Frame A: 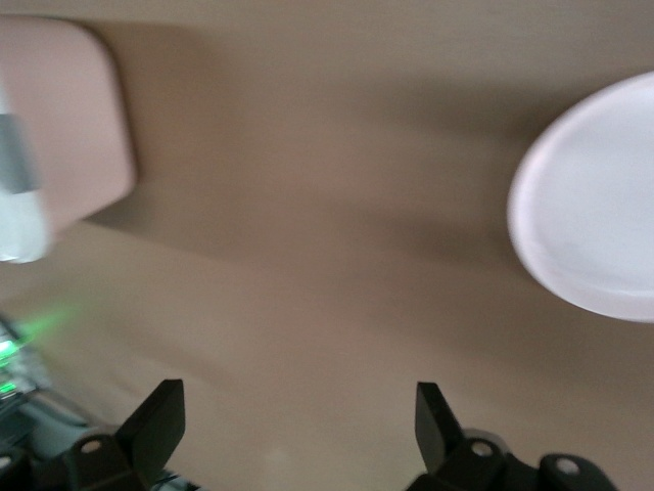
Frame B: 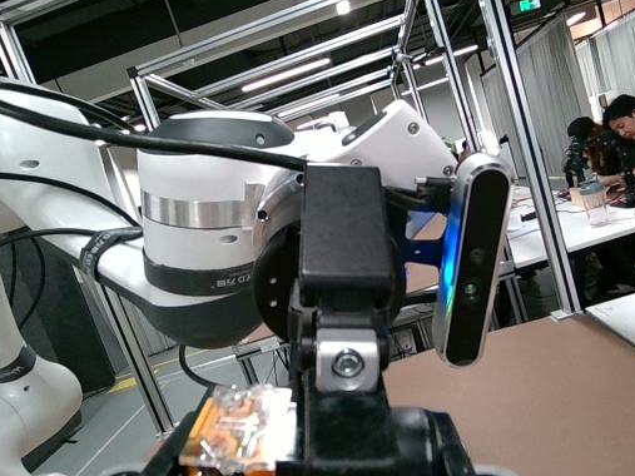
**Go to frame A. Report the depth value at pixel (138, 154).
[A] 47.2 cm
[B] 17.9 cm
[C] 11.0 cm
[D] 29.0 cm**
[A]

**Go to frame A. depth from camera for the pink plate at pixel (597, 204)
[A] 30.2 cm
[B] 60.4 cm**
[A]

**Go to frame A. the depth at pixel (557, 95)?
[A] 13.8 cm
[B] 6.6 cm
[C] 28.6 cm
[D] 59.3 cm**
[C]

